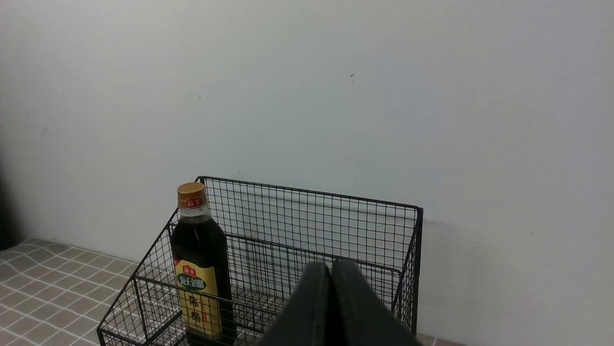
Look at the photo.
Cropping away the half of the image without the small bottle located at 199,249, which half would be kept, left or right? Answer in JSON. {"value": "left"}
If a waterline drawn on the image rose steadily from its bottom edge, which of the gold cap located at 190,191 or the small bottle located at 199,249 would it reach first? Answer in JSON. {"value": "the small bottle"}
